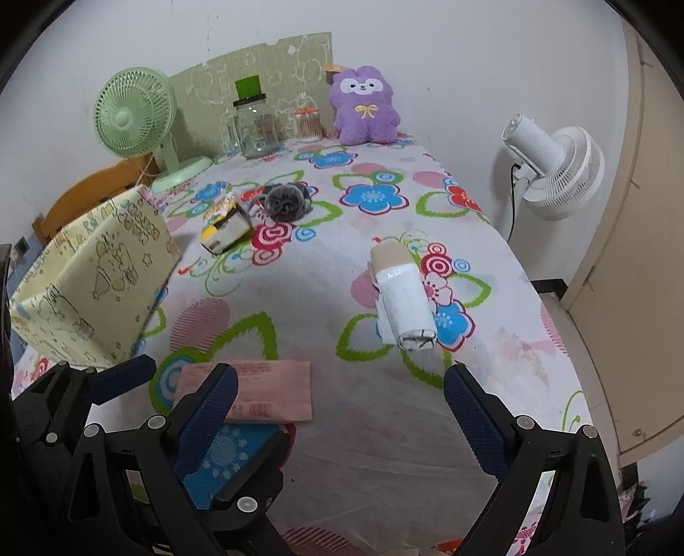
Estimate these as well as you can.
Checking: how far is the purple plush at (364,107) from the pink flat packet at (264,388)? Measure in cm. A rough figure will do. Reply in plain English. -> Somewhere around 52 centimeters.
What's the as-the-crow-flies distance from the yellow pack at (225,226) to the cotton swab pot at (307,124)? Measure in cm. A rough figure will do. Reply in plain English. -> Straight line: 41 centimeters.
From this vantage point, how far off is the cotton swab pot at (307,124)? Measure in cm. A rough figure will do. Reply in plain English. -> About 50 centimeters.
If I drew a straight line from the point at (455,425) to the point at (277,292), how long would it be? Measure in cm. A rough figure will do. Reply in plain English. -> That's roughly 16 centimeters.
